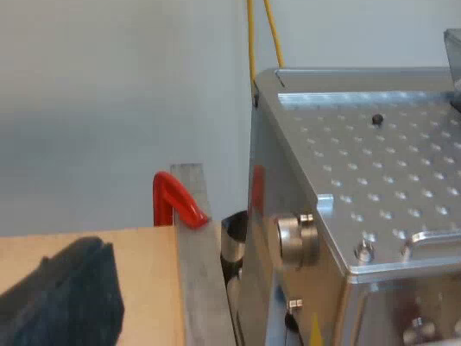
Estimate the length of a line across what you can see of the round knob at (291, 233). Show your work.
Physical size ≈ 3.3 cm
Opposite edges: (290, 214), (295, 267)
Apparent size = √((295 - 290)² + (267 - 214)²) = 53 px
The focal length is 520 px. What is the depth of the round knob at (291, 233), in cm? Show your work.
Distance from the camera = focal length × physical size / apparent size = 520 × 3.3 / 53 = 32.4 cm
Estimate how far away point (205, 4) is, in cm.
88.9
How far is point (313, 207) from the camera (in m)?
0.30
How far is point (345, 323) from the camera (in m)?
0.27
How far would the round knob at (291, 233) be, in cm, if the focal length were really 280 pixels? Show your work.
Distance from the camera = focal length × physical size / apparent size = 280 × 3.3 / 53 = 17.4 cm
